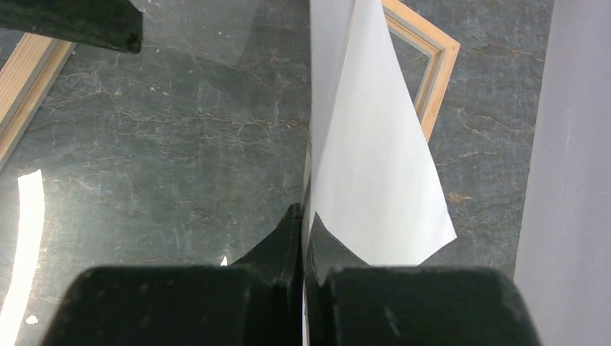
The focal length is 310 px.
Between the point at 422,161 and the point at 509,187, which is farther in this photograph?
the point at 509,187

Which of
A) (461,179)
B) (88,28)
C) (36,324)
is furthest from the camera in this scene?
(461,179)

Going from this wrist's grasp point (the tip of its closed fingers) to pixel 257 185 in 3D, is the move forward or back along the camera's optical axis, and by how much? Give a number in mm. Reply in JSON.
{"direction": "forward", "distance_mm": 131}

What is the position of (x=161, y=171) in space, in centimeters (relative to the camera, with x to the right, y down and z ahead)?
(-11.8, -0.3, 25.6)

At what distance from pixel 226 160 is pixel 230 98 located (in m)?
0.056

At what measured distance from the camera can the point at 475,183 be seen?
36.1cm

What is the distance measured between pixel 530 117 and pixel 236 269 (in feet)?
1.561

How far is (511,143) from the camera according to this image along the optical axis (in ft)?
1.255

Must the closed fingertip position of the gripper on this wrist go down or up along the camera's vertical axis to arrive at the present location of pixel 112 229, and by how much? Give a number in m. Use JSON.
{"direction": "down", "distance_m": 0.026}

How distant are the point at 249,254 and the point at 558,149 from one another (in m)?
0.480

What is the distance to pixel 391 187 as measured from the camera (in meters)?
0.310

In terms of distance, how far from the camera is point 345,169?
291 millimetres

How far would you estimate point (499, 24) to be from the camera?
387 mm

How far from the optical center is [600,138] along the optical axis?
372 millimetres

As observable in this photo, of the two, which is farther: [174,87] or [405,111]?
[405,111]

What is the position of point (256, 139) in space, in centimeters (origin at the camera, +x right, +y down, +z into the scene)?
(-4.3, -3.2, 28.3)

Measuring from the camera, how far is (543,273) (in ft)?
1.256

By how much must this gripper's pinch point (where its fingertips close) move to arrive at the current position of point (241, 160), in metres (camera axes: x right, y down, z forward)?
(-0.055, -0.029, 0.128)

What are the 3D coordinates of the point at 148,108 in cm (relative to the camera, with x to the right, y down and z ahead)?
(-12.8, -5.4, 25.6)

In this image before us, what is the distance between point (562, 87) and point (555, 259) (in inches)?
9.06

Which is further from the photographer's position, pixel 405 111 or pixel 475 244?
pixel 475 244

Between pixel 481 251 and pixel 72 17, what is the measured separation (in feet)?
1.338

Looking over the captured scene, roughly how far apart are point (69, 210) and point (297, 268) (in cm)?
23.5

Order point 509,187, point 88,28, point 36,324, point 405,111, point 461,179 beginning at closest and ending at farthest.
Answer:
point 88,28, point 36,324, point 405,111, point 461,179, point 509,187

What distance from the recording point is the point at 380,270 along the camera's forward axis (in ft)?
0.111

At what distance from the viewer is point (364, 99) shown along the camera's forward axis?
0.297m

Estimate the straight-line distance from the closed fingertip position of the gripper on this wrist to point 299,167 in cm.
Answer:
14.7
